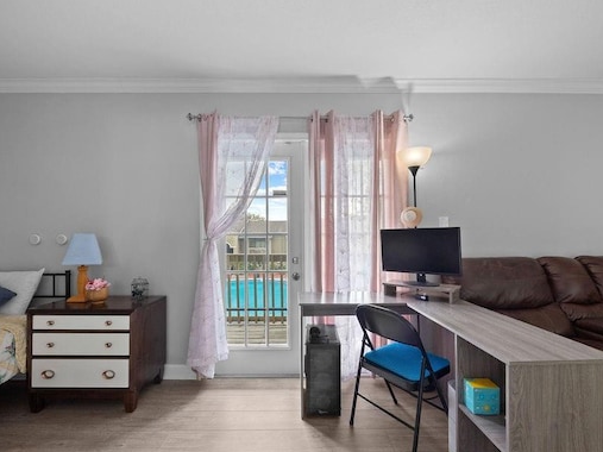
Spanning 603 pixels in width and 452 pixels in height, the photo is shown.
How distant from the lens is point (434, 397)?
2.47 m

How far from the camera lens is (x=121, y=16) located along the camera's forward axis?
6.84 ft

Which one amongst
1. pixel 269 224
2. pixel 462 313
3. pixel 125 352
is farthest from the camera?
pixel 269 224

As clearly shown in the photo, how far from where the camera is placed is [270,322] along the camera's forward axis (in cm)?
296

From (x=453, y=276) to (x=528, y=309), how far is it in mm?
676

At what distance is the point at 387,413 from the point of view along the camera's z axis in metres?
2.08

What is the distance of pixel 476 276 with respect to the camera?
2548 mm

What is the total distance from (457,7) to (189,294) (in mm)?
2841

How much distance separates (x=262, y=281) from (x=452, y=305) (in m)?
1.57

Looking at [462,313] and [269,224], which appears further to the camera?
[269,224]

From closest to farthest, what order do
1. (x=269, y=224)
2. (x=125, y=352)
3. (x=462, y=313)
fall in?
1. (x=462, y=313)
2. (x=125, y=352)
3. (x=269, y=224)

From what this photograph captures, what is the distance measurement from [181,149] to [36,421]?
2.25 meters

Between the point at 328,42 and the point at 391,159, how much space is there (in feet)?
3.49

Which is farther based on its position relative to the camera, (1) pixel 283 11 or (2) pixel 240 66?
(2) pixel 240 66

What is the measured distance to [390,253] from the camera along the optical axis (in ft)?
8.65

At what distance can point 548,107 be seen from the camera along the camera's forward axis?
2974 mm

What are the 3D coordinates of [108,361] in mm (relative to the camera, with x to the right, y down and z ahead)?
(-1356, 954, 2315)

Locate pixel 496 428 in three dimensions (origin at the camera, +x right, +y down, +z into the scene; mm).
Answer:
(833, 868, 1387)

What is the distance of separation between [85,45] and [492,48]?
2.93 m

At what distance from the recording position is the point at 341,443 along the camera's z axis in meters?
1.96

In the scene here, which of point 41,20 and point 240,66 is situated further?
point 240,66

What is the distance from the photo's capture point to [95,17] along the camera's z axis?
2098mm

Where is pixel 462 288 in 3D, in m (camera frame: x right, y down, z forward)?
(1.23, 0.48, 2.52)
